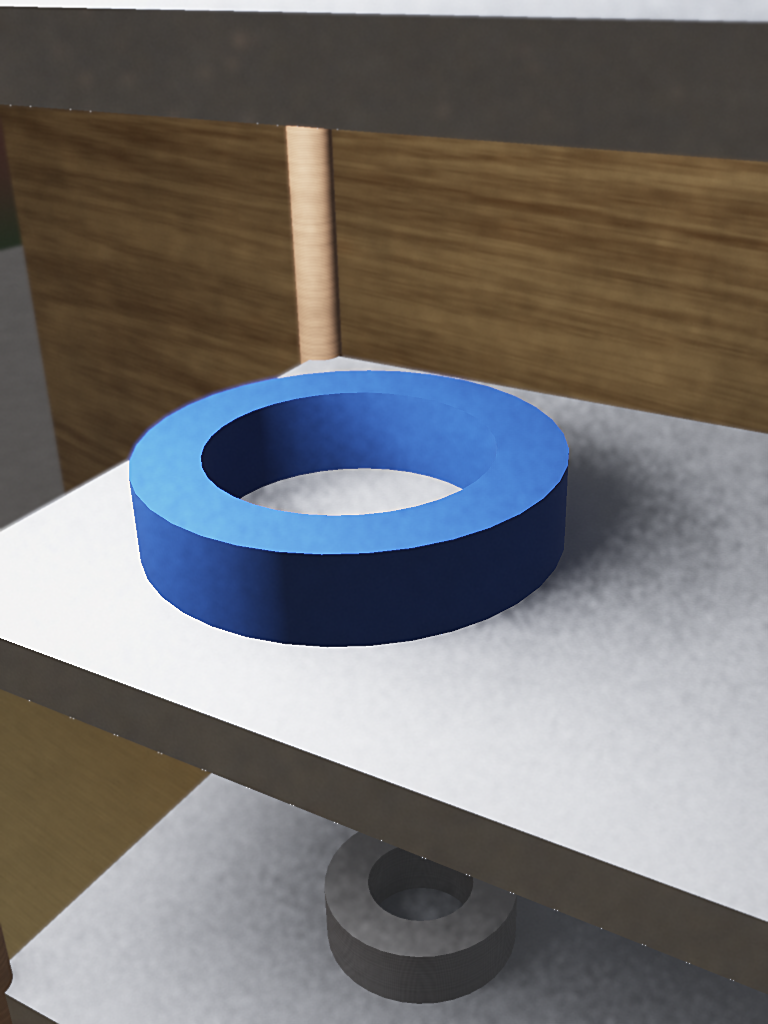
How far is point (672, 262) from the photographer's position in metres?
0.813

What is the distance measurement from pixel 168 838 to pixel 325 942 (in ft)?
0.240

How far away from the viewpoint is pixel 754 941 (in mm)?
195

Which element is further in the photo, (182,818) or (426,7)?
(182,818)

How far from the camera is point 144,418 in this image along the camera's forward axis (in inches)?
51.88

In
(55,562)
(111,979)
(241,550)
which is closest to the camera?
(241,550)

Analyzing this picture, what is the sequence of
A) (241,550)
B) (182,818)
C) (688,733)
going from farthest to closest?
1. (182,818)
2. (241,550)
3. (688,733)

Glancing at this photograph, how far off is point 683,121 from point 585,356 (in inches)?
29.73

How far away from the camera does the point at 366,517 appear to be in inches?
10.62

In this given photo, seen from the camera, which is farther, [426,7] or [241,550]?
[241,550]

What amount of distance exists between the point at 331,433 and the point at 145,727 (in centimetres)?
11.6

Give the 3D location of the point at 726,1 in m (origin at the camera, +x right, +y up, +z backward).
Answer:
(0.047, 0.070, -0.163)

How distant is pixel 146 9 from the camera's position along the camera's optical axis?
181 millimetres

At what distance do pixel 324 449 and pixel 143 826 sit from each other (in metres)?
0.558

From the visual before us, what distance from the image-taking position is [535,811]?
0.217m

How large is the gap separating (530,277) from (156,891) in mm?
623

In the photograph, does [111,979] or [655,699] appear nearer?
[655,699]

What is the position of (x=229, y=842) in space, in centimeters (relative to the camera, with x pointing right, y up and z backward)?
(-5.3, -11.3, -40.4)

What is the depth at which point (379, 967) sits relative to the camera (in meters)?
0.340

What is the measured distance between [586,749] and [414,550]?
0.056 m

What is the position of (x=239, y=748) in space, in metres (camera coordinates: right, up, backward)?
(-0.030, -0.049, -0.244)

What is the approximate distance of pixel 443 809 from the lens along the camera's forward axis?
221 millimetres

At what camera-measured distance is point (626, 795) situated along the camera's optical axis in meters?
0.220
